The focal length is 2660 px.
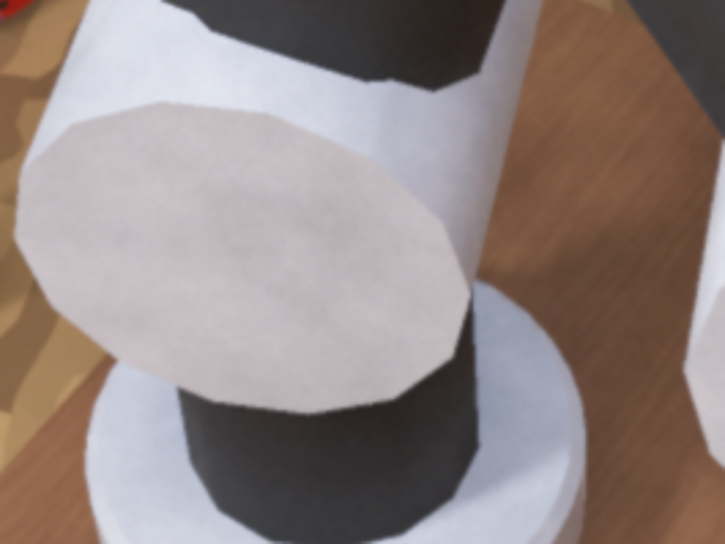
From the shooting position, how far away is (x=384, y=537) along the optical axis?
0.739 m

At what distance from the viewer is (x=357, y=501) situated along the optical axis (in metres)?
0.723

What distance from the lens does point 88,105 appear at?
597 mm

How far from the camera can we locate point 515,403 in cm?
76.8

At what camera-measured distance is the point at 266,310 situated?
0.632m

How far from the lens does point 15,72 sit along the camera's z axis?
919 millimetres

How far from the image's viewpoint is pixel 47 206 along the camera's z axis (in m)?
0.620

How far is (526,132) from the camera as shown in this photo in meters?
0.885
